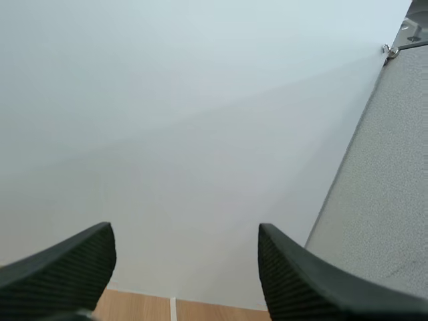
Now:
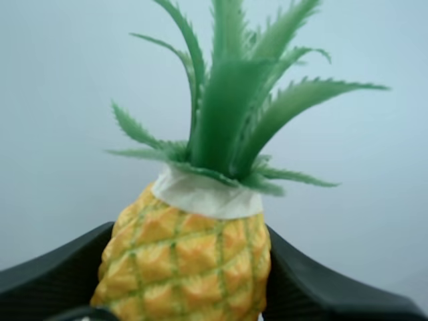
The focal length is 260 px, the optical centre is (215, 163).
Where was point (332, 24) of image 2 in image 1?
out of view
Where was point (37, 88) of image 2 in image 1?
out of view
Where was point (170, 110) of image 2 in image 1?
out of view
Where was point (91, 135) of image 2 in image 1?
out of view
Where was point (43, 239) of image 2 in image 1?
out of view
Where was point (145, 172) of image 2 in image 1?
out of view
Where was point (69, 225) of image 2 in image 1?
out of view
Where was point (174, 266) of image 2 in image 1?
out of view
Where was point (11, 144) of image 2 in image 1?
out of view
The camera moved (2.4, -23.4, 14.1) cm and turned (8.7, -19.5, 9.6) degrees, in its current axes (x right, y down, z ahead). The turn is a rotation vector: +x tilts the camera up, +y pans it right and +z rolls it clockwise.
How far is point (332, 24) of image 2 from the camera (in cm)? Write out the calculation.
Match in image 1: out of view, so can't triangulate
Depth ≈ 33.3 cm
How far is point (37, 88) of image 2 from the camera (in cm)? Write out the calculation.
Match in image 1: out of view, so can't triangulate
Depth ≈ 32.0 cm
